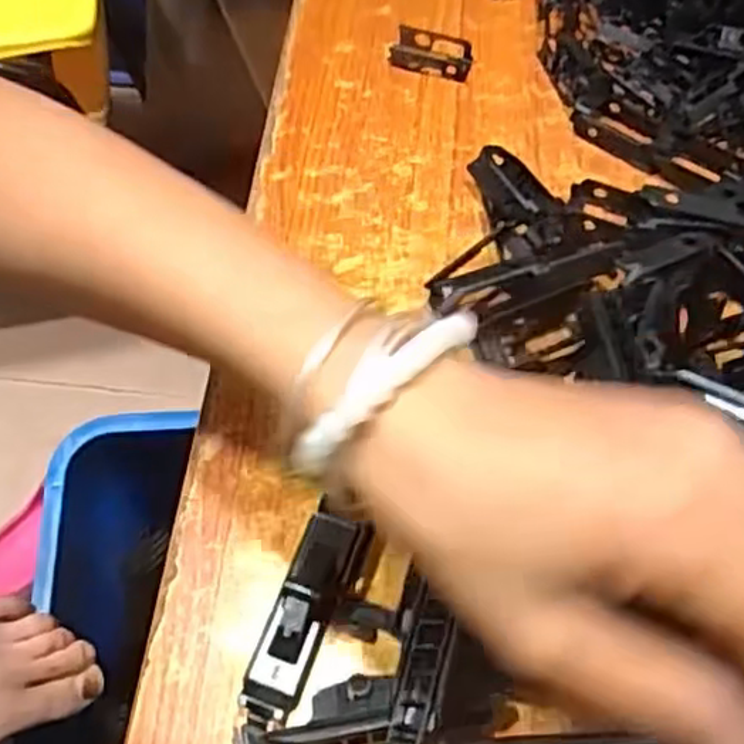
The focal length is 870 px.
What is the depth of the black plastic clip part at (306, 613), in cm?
29.5
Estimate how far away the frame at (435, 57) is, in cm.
44.1
